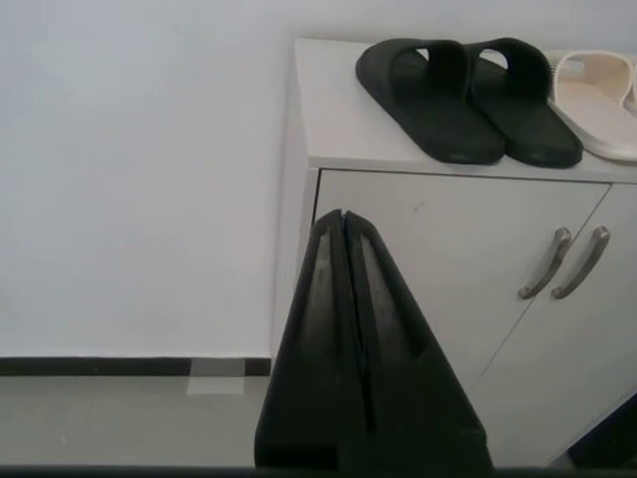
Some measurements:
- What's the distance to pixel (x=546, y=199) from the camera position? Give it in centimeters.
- 33.2 centimeters
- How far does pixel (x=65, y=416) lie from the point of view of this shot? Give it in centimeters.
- 80.6 centimeters
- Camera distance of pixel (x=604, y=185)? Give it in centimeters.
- 33.0 centimeters
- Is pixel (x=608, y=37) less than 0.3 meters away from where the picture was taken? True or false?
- False
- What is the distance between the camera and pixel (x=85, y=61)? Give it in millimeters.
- 481 millimeters
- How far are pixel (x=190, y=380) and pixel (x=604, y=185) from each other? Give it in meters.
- 0.812 meters
